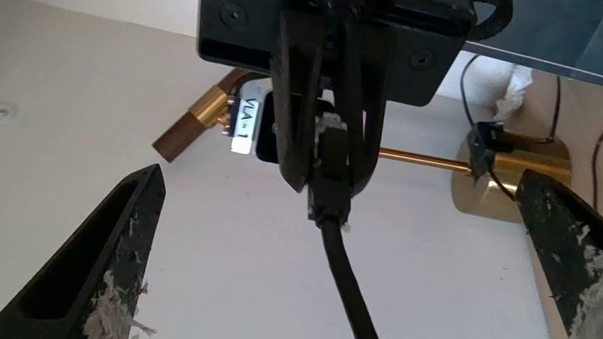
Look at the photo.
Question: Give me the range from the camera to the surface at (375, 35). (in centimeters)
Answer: 18.4 centimeters

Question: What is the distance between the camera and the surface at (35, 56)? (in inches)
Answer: 28.8 inches

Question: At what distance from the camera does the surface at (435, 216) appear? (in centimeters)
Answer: 64.4 centimeters

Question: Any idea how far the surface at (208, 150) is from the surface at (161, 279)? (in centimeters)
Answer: 20.9 centimeters

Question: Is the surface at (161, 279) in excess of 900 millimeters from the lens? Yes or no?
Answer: no

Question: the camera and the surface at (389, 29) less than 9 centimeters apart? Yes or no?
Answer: no

